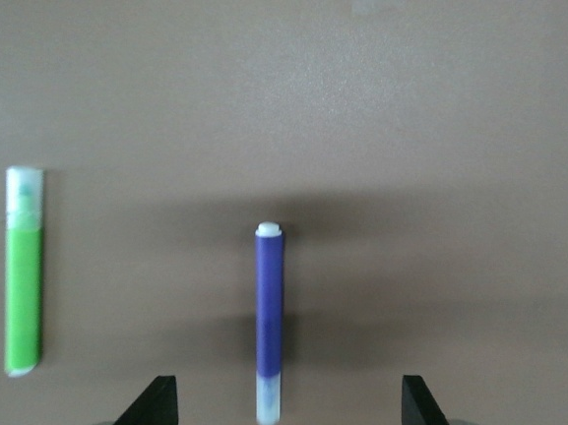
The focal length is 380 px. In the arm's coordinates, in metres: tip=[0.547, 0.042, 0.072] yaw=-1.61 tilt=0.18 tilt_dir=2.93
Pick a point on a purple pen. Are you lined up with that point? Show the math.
Purple pen: pixel (269, 326)
Going straight down, the gripper lands at: (300, 308)
Error right in the image ≈ -0.020 m
Error up in the image ≈ -0.008 m
Image right, in the arm's axes = (cos(yaw), sin(yaw)) = (cos(-1.61), sin(-1.61)) = (-0.039, -0.999)
Image up, in the arm's axes = (-sin(yaw), cos(yaw)) = (0.999, -0.039)
Move = error right · image right + error up · image up = -0.020 · (-0.039, -0.999) + (-0.008) · (0.999, -0.039) = (-0.007, 0.020) m
Goal = tip + move = (0.547, 0.042) + (-0.007, 0.020) = (0.540, 0.062) m
Length of the move = √((-0.007)² + 0.020²) = 0.021 m
Lined up (within 0.02 m)? 0.021 ≥ 0.02, so no
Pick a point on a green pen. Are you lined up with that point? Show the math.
Green pen: pixel (25, 271)
Going straight down, the gripper lands at: (300, 308)
Error right in the image ≈ -0.165 m
Error up in the image ≈ 0.029 m
Image right, in the arm's axes = (cos(yaw), sin(yaw)) = (cos(-1.61), sin(-1.61)) = (-0.039, -0.999)
Image up, in the arm's axes = (-sin(yaw), cos(yaw)) = (0.999, -0.039)
Move = error right · image right + error up · image up = -0.165 · (-0.039, -0.999) + 0.029 · (0.999, -0.039) = (0.035, 0.164) m
Goal = tip + move = (0.547, 0.042) + (0.035, 0.164) = (0.582, 0.206) m
Length of the move = √(0.035² + 0.164²) = 0.168 m
Lined up (within 0.02 m)? 0.168 ≥ 0.02, so no
